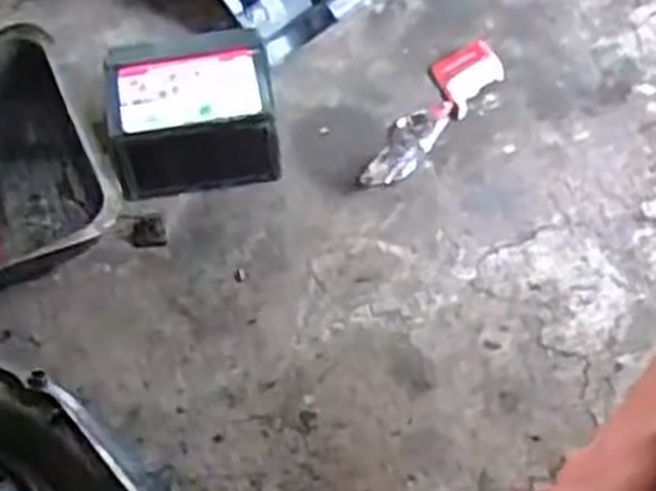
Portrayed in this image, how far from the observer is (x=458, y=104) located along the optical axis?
0.72 meters

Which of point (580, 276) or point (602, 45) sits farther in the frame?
point (602, 45)

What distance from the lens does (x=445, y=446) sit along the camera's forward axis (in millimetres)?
560

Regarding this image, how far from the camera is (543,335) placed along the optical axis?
60.1 cm

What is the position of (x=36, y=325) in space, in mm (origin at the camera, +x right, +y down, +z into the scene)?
(-189, 52, 615)

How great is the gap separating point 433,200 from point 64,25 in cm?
32.9

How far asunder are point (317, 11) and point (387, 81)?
0.285 ft

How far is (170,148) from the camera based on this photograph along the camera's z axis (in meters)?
0.64

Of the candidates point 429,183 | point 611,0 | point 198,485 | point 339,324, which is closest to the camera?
point 198,485

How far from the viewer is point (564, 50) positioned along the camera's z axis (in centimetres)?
74.6

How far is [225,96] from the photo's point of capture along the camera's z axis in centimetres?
63.4

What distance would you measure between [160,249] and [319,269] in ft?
0.36

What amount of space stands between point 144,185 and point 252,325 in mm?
128

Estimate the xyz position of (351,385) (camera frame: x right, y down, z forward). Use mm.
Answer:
(14, 87, 588)

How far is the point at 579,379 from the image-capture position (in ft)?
1.91

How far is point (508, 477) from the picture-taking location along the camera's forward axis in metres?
0.55

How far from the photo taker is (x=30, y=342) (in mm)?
607

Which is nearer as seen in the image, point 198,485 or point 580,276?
point 198,485

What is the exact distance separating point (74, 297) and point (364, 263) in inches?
7.59

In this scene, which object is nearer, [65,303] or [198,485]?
[198,485]

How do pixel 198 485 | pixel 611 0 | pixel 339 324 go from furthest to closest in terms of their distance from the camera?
1. pixel 611 0
2. pixel 339 324
3. pixel 198 485

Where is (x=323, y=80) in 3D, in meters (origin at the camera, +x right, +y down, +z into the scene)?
(-0.004, -0.121, 0.730)

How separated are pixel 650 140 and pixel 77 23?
0.44m
